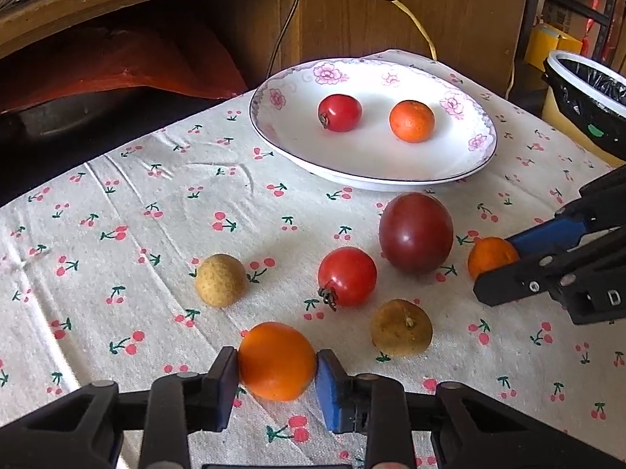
Prompt: Taking the paler longan at x=221, y=281 as reference, does the brown longan at x=401, y=327 lie to the right or left of it in the picture?
Response: right

Prompt: Hey, quick question: would the paler longan at x=221, y=281 be narrow enough for the gripper if the fingers open to 4 cm? Yes or no?
Response: Yes

